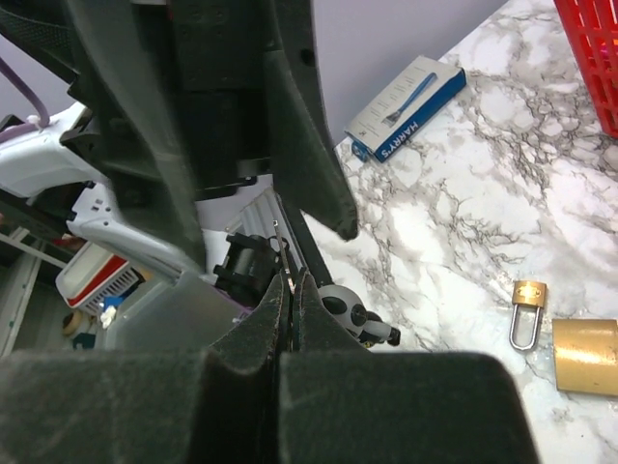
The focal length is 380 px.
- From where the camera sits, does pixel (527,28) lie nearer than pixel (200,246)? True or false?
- false
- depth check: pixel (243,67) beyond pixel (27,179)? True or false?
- false
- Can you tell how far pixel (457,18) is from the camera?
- 69 cm
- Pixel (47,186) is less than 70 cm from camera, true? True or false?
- true
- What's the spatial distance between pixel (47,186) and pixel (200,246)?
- 35 cm
